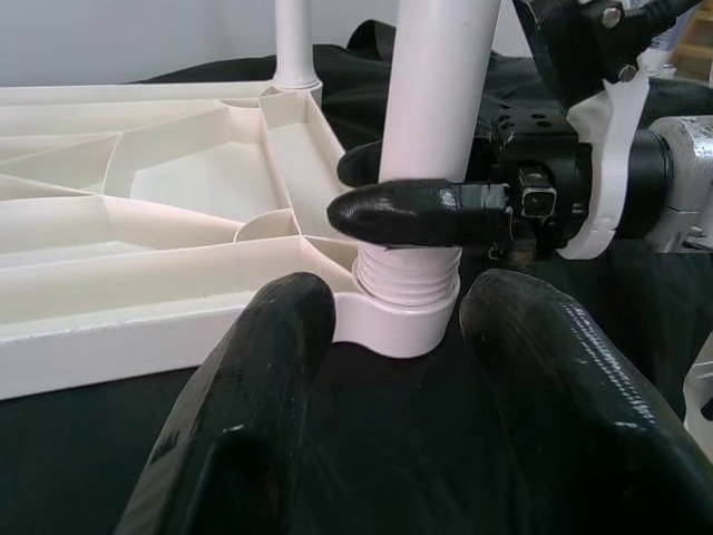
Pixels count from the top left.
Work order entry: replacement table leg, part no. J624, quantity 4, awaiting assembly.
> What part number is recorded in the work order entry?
J624
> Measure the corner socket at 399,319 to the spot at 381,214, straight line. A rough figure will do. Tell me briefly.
Roughly 6 cm.
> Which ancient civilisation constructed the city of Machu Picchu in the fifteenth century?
The Inca civilisation constructed Machu Picchu.
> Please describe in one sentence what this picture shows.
A robotic gripper with black fingers holds a white cylindrical leg at the corner of a white plastic frame, while two other black fingers appear in the foreground.
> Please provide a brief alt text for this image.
Robotic grippers at a white plastic leg joint
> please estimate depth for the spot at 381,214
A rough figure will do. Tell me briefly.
The camera is 17 cm from the spot at 381,214.
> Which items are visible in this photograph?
Two white cylindrical legs, a ribbed white plastic frame, black gripper fingers, part of a robotic arm and black fabric are visible.
